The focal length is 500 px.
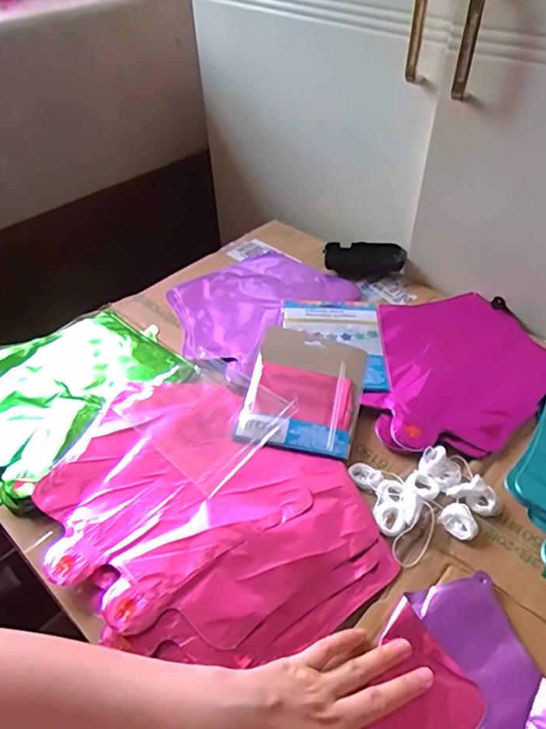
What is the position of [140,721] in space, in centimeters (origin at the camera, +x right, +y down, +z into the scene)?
(-7.8, 20.9, 28.0)

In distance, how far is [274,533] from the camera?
1.366 ft

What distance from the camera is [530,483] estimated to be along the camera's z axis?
45.6 cm

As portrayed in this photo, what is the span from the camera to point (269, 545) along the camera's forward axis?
408 millimetres

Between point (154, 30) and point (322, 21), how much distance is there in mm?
347

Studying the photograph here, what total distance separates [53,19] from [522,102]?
30.07 inches

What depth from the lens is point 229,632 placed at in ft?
1.182

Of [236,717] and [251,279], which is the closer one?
[236,717]

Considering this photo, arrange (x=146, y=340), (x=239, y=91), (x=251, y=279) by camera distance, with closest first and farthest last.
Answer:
(x=146, y=340) < (x=251, y=279) < (x=239, y=91)

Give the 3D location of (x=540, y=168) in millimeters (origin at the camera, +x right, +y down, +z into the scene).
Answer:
(307, -224, 592)

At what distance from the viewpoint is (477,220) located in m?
0.637

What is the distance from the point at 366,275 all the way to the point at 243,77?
1.770 feet

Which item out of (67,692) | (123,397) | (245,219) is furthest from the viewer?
(245,219)

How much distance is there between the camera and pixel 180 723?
0.924 ft

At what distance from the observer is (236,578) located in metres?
0.388

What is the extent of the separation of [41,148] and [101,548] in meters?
0.980

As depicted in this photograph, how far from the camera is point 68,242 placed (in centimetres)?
95.0

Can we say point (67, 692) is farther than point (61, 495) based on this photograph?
No

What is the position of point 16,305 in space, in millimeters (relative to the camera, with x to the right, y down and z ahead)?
(-482, -109, 939)

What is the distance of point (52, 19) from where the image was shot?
859mm

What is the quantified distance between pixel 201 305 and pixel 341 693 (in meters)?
0.485

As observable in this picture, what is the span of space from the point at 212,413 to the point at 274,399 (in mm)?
65

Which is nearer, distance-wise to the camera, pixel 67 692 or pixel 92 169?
pixel 67 692
